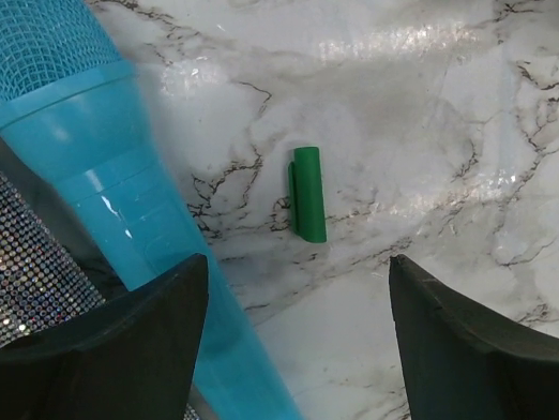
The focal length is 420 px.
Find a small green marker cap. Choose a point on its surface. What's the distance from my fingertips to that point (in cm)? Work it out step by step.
Where the fingertips would meet: at (299, 263), depth ≈ 14.9 cm
Small green marker cap: at (310, 194), depth ≈ 18.1 cm
Ahead = object depth - fingertip depth = 18.1 - 14.9 = 3.2 cm
Right of the fingertips ≈ 0.3 cm
Down from the fingertips ≈ -2.6 cm
Straight-line distance = √(ahead² + right² + down²) = √(3.2² + 0.3² + (-2.6)²) = 4.1 cm
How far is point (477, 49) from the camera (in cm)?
19.0
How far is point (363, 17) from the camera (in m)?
0.177
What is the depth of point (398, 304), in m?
0.136
